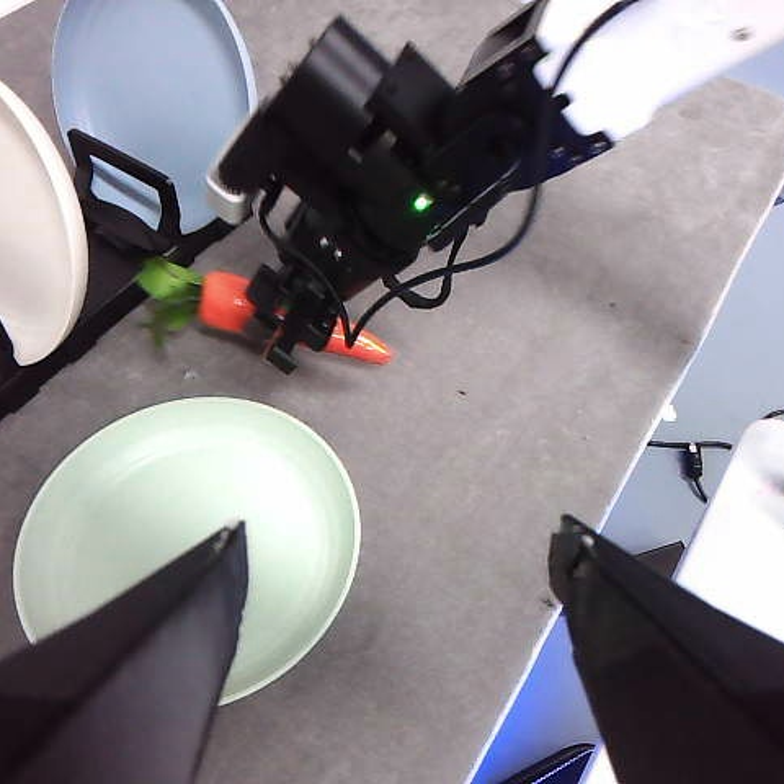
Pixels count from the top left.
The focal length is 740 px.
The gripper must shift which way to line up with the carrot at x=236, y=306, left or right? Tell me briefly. Should be left.
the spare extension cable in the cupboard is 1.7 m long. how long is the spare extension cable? 1.7 m
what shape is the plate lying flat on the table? round
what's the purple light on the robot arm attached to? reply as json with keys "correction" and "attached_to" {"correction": "the light is green, not purple", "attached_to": "the black part of the robot arm"}
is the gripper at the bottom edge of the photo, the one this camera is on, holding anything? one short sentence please no, its jaws are open and empty.
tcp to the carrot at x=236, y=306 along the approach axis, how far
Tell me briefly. Around 40.6 centimeters to go.
